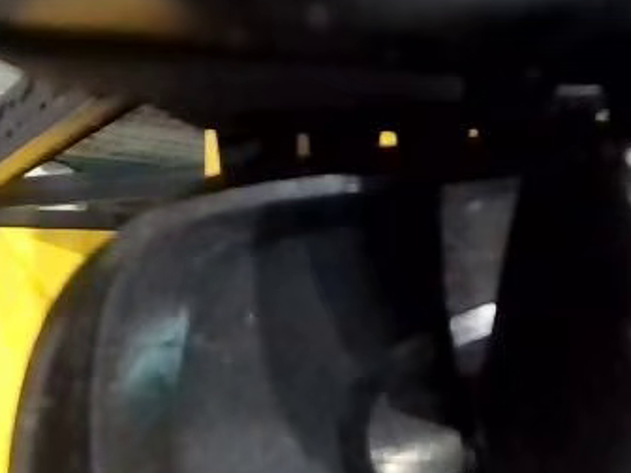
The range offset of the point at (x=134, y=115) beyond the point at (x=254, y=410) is 8.2 inches.
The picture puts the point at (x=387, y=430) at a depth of 3.9 inches.
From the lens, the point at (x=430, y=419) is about 3.8 inches away.
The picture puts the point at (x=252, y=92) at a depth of 2.9 inches.
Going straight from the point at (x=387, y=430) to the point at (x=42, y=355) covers 2.1 inches.
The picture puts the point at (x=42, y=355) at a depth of 3.3 inches.
